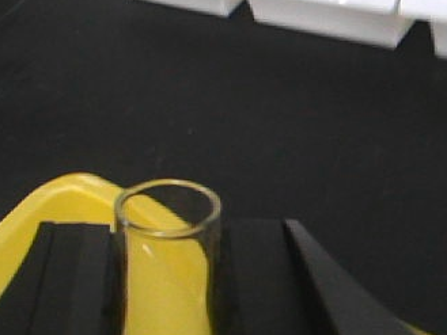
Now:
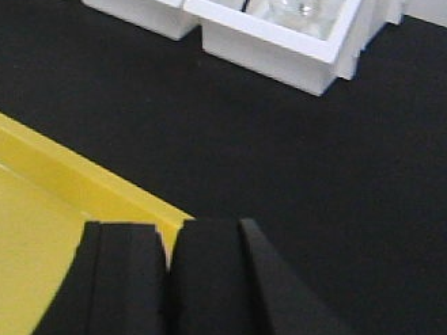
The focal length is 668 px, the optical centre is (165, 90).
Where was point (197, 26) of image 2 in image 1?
[421, 23]
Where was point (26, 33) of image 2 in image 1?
[196, 79]
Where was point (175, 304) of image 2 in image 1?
on the gripper
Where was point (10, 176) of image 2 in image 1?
hidden
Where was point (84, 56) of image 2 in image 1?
[275, 99]
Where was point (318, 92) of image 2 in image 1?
out of view
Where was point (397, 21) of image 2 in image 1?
out of view
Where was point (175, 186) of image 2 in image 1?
out of view
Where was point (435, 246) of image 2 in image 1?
out of view
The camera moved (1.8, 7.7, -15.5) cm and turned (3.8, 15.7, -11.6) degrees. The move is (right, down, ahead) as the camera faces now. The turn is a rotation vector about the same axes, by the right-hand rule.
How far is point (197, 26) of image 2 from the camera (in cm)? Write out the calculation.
In image 1: (421, 23)
Lens distortion: small
Corrected for the turn = (421, 23) rotated by (-3.8, -15.7, 11.6) degrees = (231, 102)
Disparity in y = 102 - 26 = 76 px
Pixels from centre = 102 - 90 = 12 px
Depth = (focal length * move down - pixels from centre * move ahead) / disparity = (668 * 7.7 - 12 * (-15.5)) / 76 = (5143.6 - (-186)) / 76 = 5329.6 / 76 = 70.1 cm
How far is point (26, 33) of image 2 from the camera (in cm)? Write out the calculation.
In image 1: (196, 79)
Lens distortion: small
Corrected for the turn = (196, 79) rotated by (-3.8, -15.7, 11.6) degrees = (8, 111)
Disparity in y = 111 - 33 = 78 px
Pixels from centre = 111 - 90 = 21 px
Depth = (focal length * move down - pixels from centre * move ahead) / disparity = (668 * 7.7 - 21 * (-15.5)) / 78 = (5143.6 - (-325.5)) / 78 = 5469.1 / 78 = 70.1 cm
